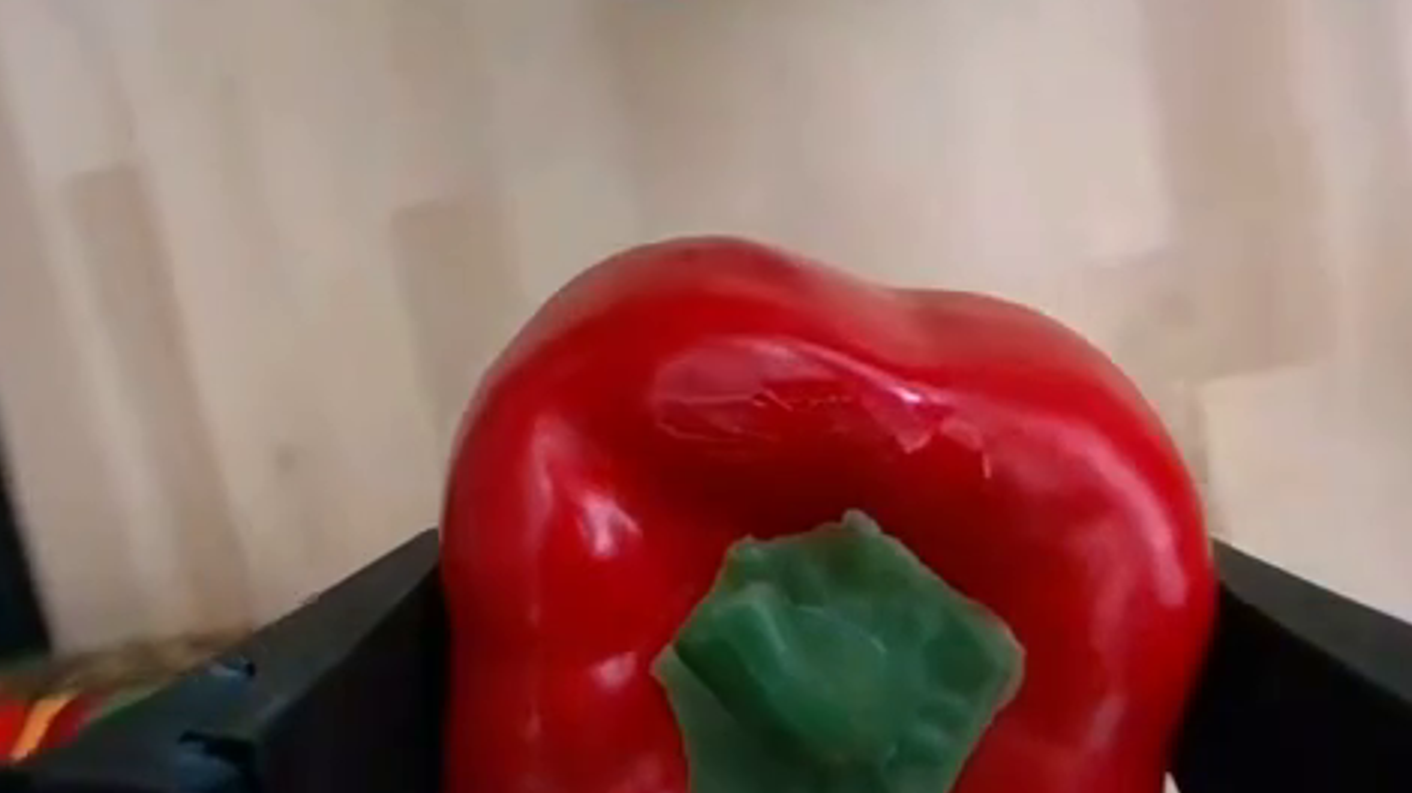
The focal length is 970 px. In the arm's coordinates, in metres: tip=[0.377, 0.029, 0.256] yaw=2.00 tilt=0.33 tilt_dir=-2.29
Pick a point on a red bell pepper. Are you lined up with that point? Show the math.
Red bell pepper: at (824, 605)
Going straight down, the gripper lands at: (795, 587)
Error right in the picture ~ 0.003 m
Error up in the picture ~ 0.005 m
Picture right, in the arm's axes = (cos(yaw), sin(yaw)) = (cos(2.00), sin(2.00)) = (-0.416, 0.909)
Picture up, in the arm's axes = (-sin(yaw), cos(yaw)) = (-0.909, -0.416)
Move = error right * picture right + error up * picture up = 0.003 * (-0.416, 0.909) + 0.005 * (-0.909, -0.416) = (-0.006, 0.001) m
New position = tip + move = (0.377, 0.029) + (-0.006, 0.001) = (0.371, 0.030) m
Distance to move = sqrt((-0.006)**2 + 0.001**2) = 0.006 m
Lined up (within 0.02 m)? 0.006 < 0.02, so yes
